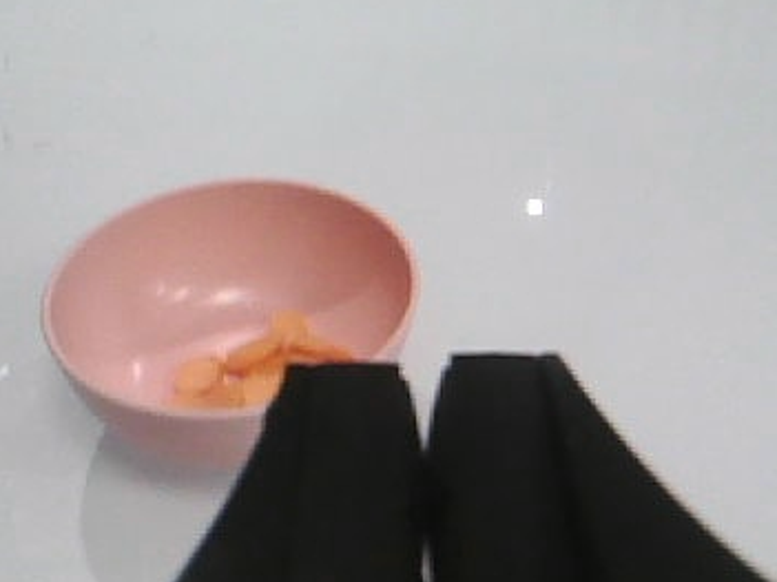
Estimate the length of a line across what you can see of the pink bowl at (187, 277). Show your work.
Real span ≈ 13.1 cm
Edge pixels: (86, 400), (367, 211)
Span in pixels = √((367 - 86)² + (400 - 211)²) = 339 px
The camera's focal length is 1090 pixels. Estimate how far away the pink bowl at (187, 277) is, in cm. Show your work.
Distance from the camera = focal length · real span / span in pixels = 1090 · 13.1 / 339 = 42.1 cm
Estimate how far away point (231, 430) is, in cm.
35.3
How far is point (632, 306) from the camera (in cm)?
48.1
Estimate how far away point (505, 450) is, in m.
0.092
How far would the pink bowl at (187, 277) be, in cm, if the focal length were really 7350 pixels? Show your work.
Distance from the camera = focal length · real span / span in pixels = 7350 · 13.1 / 339 = 284.0 cm
